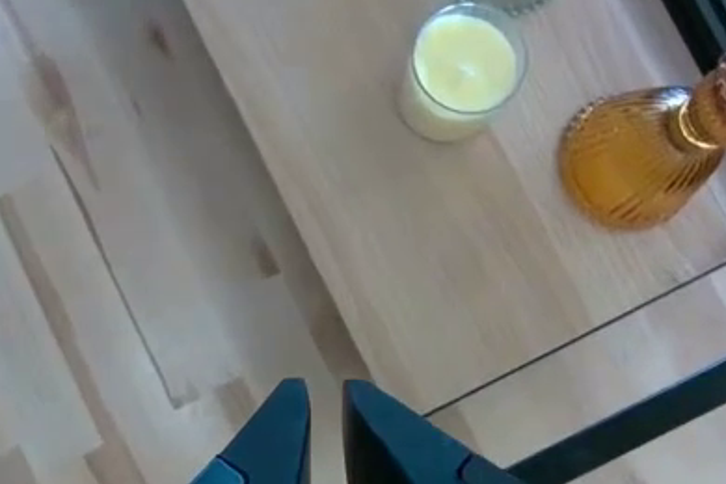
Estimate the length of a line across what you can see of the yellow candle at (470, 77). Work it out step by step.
Actual span ≈ 4.7 cm
Edges: (411, 57), (512, 91)
Span in the image = √((512 − 411)² + (91 − 57)²) = 107 px
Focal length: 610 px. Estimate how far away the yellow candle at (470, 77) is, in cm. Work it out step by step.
Distance from the camera = focal length × actual span ÷ span in the image = 610 × 4.7 ÷ 107 = 26.8 cm
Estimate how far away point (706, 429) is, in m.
0.336
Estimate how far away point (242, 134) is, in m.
0.349
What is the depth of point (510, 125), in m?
0.302
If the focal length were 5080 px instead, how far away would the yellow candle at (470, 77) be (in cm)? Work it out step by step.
Distance from the camera = focal length × actual span ÷ span in the image = 5080 × 4.7 ÷ 107 = 223.1 cm
